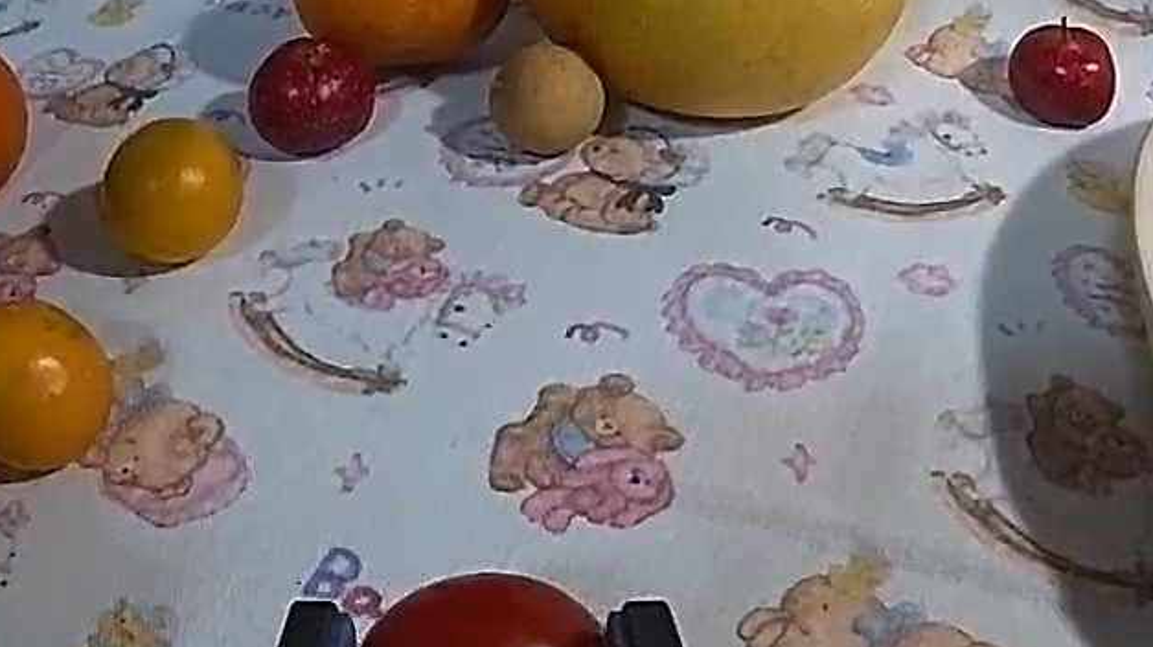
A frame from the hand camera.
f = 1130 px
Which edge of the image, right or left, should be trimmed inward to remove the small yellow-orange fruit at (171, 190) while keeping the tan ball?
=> left
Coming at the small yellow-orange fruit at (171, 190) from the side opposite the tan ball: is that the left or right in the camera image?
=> left
